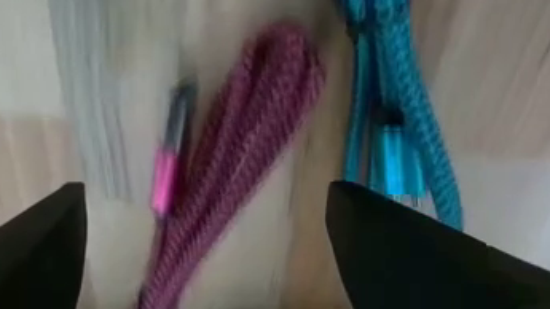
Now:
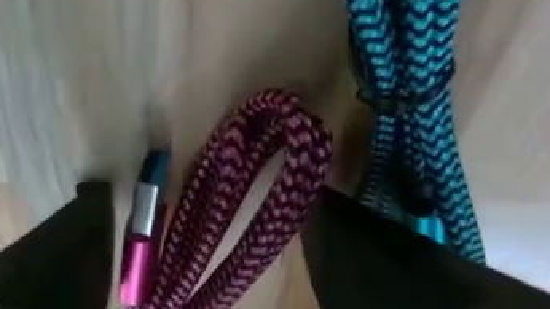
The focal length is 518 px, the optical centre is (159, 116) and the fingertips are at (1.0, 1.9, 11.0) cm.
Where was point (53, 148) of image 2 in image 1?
[102, 85]
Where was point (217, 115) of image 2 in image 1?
[233, 57]
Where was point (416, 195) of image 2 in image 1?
[383, 108]
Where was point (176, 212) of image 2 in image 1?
[200, 138]
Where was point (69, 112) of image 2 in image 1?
[117, 52]
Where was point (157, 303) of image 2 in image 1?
[179, 215]
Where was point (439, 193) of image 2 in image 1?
[402, 110]
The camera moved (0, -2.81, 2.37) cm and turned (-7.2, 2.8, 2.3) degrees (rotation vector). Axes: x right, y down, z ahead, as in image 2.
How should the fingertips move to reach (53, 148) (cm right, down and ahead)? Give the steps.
Match in image 1: (102, 85)
Lens distortion: small
Corrected for the turn = (102, 85) rotated by (7.2, -2.8, -2.3) degrees = (73, 21)
Parallax in y = 21 - 148 = -127 px
Pixels from centre = 21 - 116 = -95 px
Depth = (focal length * move down - pixels from centre * move ahead) / parallax = (518 * (-2.81) - (-95) * 2.37) / (-127) = (-1455.58 - (-225.15)) / (-127) = -1230.43 / (-127) = 9.7 cm
Right of the camera = (x - centre x) * depth / focal length = (53 - 159) * 9.7 / 518 = -2.0 cm
Down from the camera = (y - centre y) * depth / focal length = (148 - 116) * 9.7 / 518 = 0.6 cm
Offset = (right, down, depth) - fingertips = (-2.0, 0.6, 9.7) - (1.0, 1.9, 11.0) = (-3.0, -1.3, -1.3) cm
Would closing now pinch that exact spot? maybe
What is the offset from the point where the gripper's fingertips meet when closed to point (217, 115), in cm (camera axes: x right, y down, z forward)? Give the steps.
Match in image 1: (233, 57)
Lens distortion: small
Corrected for the turn = (233, 57) rotated by (7.2, -2.8, -2.3) degrees = (205, -12)
Parallax in y = -12 - 115 = -127 px
Pixels from centre = -12 - 116 = -128 px
Depth = (focal length * move down - pixels from centre * move ahead) / parallax = (518 * (-2.81) - (-128) * 2.37) / (-127) = (-1455.58 - (-303.36)) / (-127) = -1152.22 / (-127) = 9.1 cm
Right of the camera = (x - centre x) * depth / focal length = (217 - 159) * 9.1 / 518 = 1.0 cm
Down from the camera = (y - centre y) * depth / focal length = (115 - 116) * 9.1 / 518 = 0.0 cm
Offset = (right, down, depth) - fingertips = (1.0, 0.0, 9.1) - (1.0, 1.9, 11.0) = (0.0, -1.9, -1.9) cm
Would closing now pinch that exact spot? no
